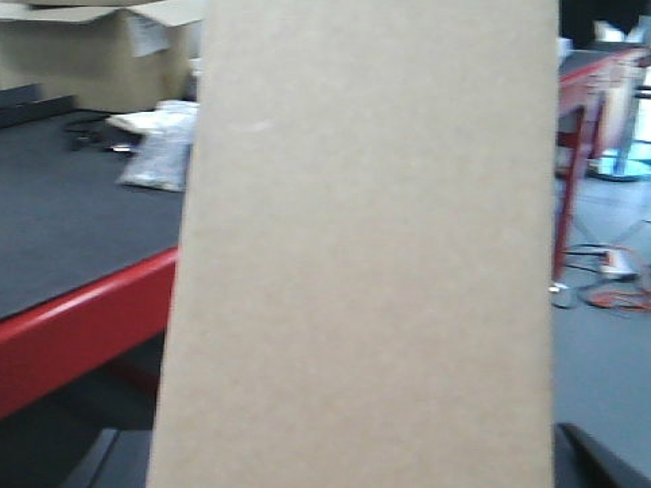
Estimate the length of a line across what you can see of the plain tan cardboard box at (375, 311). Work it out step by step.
Real size ≈ 4.7 cm
Edge pixels: (173, 309), (549, 313)
Size in the image = √((549 - 173)² + (313 - 309)²) = 376 px
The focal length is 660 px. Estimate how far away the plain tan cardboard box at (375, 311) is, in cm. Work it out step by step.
Depth = focal length · real size / size in the image = 660 · 4.7 / 376 = 8.2 cm
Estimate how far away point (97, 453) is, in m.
0.104
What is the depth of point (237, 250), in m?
0.085
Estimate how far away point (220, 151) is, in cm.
8.8
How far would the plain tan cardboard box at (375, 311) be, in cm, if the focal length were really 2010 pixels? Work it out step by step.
Depth = focal length · real size / size in the image = 2010 · 4.7 / 376 = 25.1 cm
